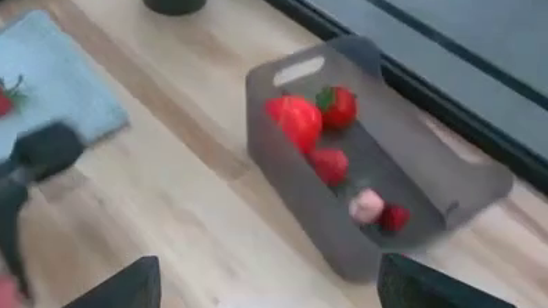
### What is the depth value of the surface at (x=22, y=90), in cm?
42.9 cm

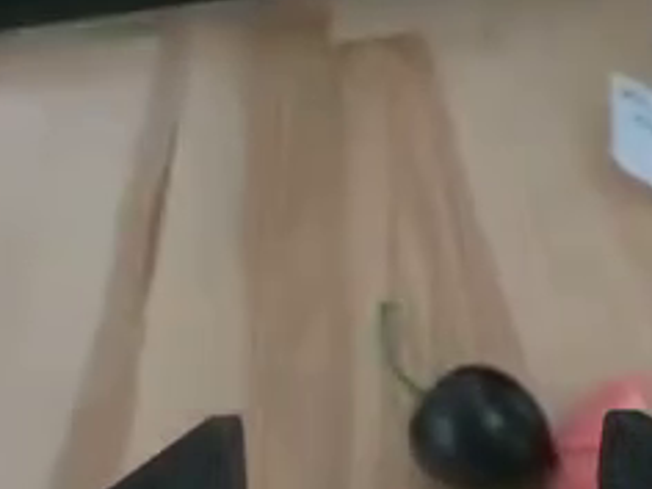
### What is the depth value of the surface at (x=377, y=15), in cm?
27.7 cm

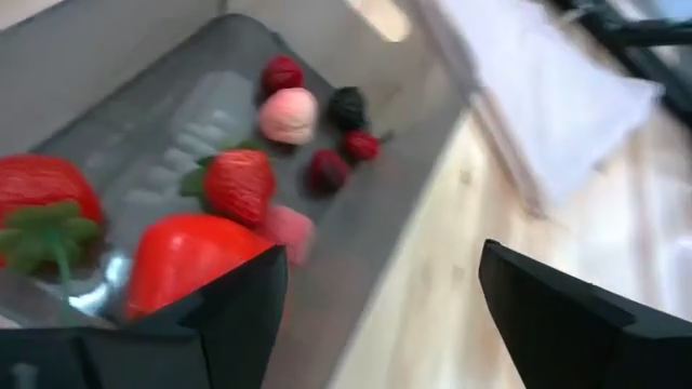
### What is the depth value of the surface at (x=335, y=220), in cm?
20.6 cm

